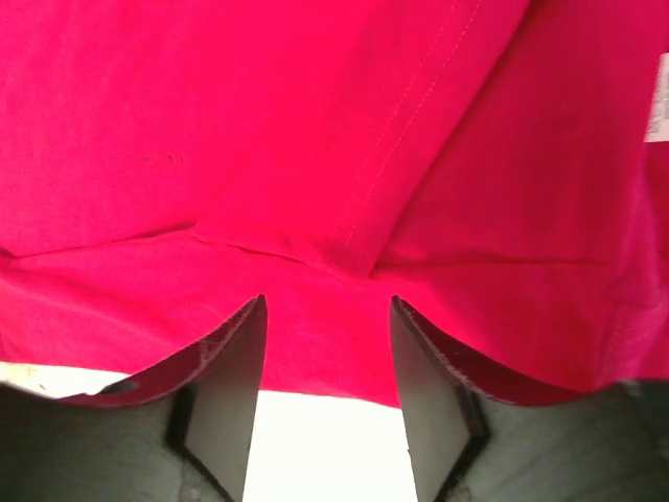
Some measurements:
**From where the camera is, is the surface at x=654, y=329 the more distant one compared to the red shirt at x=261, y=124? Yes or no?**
No

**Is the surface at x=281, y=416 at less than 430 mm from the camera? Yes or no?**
Yes

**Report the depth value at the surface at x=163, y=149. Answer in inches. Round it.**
Approximately 8 in.

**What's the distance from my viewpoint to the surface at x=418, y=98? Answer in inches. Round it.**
Close to 6 in.

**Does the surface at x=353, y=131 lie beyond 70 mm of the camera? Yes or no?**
Yes

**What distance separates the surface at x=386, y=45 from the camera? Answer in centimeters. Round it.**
Somewhere near 15 cm.

